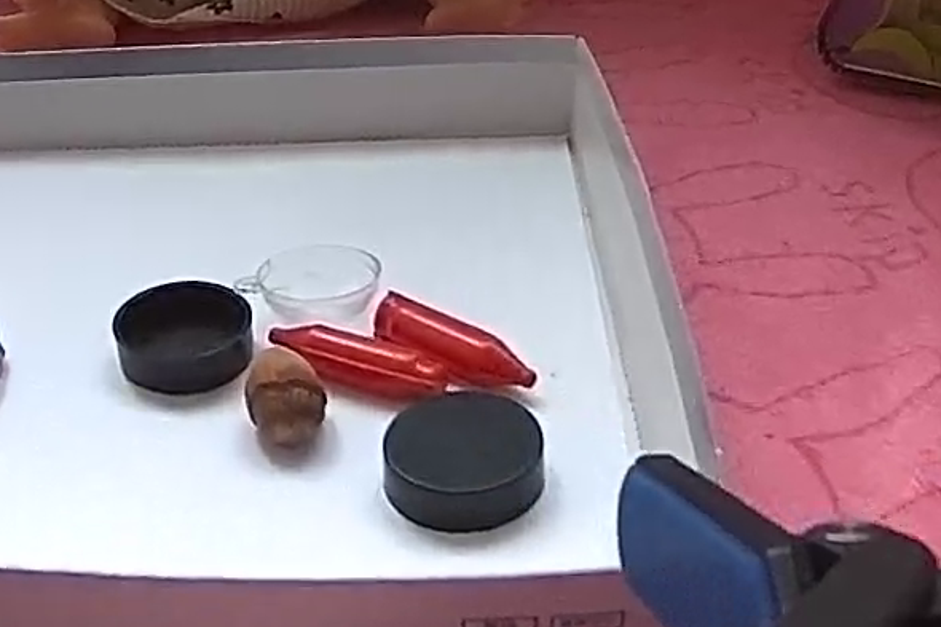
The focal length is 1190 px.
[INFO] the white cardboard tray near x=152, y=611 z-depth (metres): 0.181
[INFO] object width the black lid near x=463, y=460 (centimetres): 3.2
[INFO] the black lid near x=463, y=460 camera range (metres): 0.232
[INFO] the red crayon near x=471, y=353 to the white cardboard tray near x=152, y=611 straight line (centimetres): 10.8
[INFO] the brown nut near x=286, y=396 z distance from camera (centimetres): 25.2
